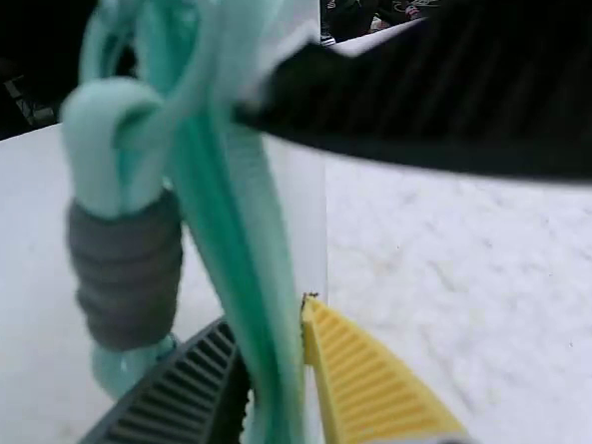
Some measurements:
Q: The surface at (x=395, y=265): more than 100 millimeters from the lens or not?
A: yes
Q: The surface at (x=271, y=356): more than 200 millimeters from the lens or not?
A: no
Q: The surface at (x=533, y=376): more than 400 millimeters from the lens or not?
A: no
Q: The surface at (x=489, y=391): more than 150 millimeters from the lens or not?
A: yes
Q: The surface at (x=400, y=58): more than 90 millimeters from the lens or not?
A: no
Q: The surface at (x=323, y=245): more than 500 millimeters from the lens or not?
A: no
